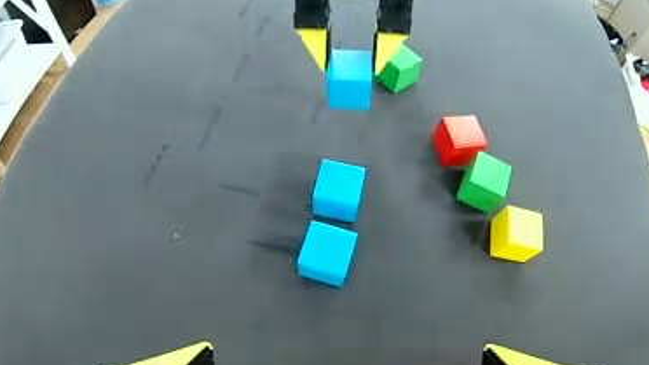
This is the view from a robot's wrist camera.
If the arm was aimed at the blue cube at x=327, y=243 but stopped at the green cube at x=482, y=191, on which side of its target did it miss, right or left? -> right
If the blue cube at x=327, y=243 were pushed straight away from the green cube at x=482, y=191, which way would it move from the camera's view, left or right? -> left
